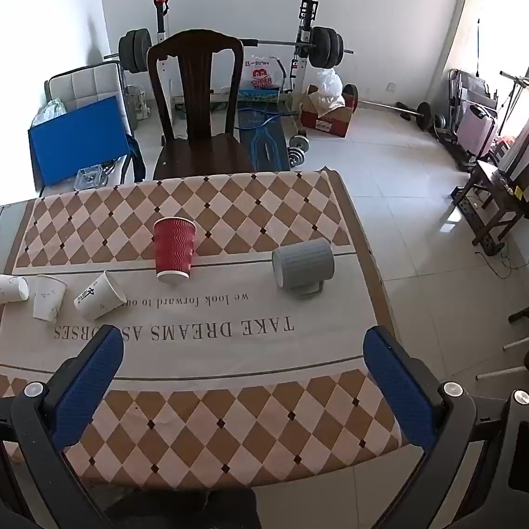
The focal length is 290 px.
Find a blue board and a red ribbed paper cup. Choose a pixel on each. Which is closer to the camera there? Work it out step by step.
Blue board: at (88, 135), depth ≈ 110.7 cm
Red ribbed paper cup: at (174, 232), depth ≈ 54.1 cm
Compare the depths: 54.1 < 110.7
Answer: red ribbed paper cup
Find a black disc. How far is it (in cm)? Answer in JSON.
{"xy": [319, 34], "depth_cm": 154.2}
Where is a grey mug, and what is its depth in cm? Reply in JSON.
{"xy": [303, 266], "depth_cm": 51.7}
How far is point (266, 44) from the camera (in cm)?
189.1
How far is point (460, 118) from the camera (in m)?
2.033
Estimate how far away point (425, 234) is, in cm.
158.1
